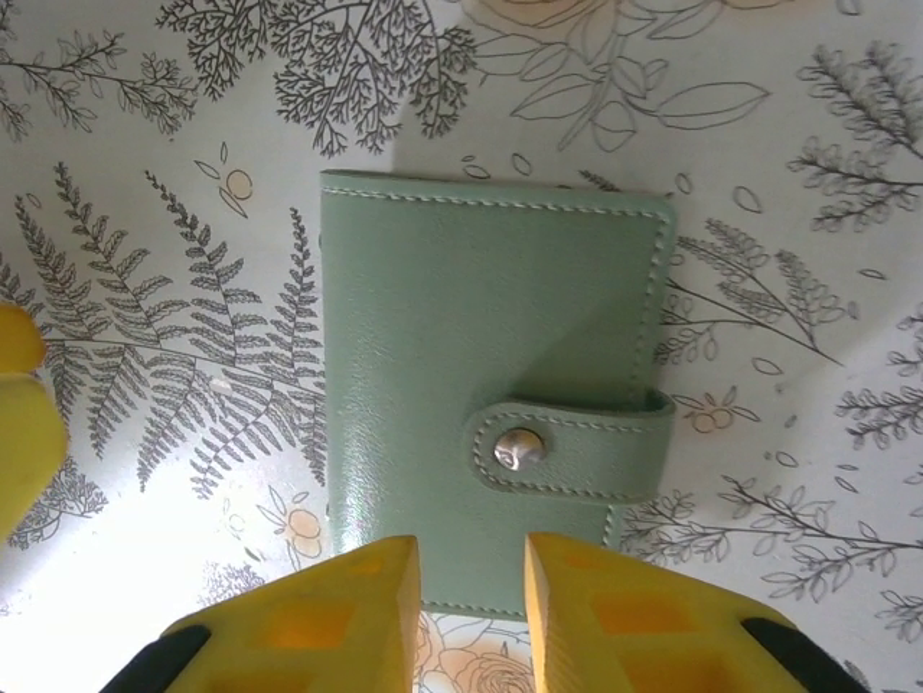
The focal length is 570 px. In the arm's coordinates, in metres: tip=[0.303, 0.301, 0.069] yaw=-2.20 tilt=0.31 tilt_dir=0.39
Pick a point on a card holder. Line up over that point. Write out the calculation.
Card holder: at (498, 412)
Spot straight below the gripper: (506, 476)
Gap right in the image: about -0.002 m
Gap up in the image: about 0.015 m
Image right, in the arm's axes = (cos(yaw), sin(yaw)) = (cos(-2.20), sin(-2.20)) = (-0.589, -0.808)
Image up, in the arm's axes = (-sin(yaw), cos(yaw)) = (0.808, -0.589)
Move = gap right * image right + gap up * image up = -0.002 * (-0.589, -0.808) + 0.015 * (0.808, -0.589) = (0.013, -0.007) m
New position = tip + move = (0.303, 0.301) + (0.013, -0.007) = (0.316, 0.294) m
Distance to move = sqrt(0.013^2 + (-0.007)^2) = 0.015 m
Already lined up (within 0.02 m)? 0.015 < 0.02, so yes
